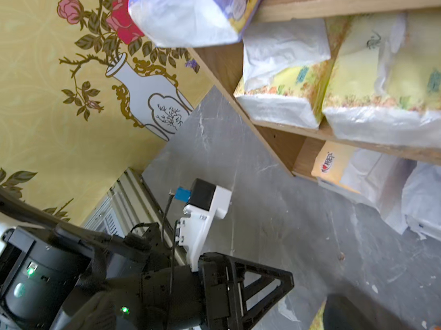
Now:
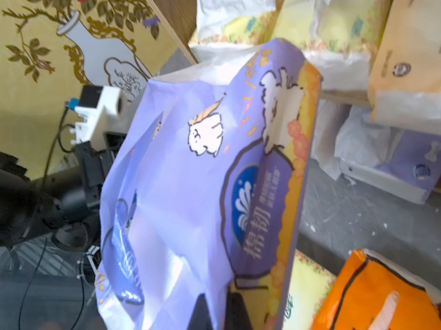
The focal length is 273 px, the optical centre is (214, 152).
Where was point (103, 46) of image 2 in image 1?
[148, 83]
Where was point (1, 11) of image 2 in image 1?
[58, 60]
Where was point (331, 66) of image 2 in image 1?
[402, 124]
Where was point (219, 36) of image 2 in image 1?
[267, 86]
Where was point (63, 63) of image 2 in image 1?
[111, 102]
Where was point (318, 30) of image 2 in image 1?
[386, 84]
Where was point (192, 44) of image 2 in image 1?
[237, 94]
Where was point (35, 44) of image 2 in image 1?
[87, 86]
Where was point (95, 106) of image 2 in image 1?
moved
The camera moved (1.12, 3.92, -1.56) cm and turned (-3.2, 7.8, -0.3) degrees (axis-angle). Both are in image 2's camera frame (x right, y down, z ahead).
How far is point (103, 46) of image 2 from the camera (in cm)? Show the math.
Match in image 1: (148, 83)
Lens distortion: small, but non-square pixels can throw off triangulation
Depth ~ 64.5 cm
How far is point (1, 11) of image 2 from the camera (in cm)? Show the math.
Match in image 1: (58, 60)
Lens distortion: small, but non-square pixels can throw off triangulation
Depth ~ 50.3 cm
